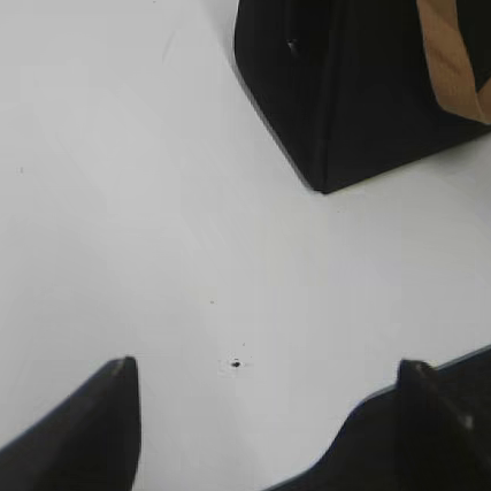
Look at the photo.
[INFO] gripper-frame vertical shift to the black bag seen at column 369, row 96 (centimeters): up: 4
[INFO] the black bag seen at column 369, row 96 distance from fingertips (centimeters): 28
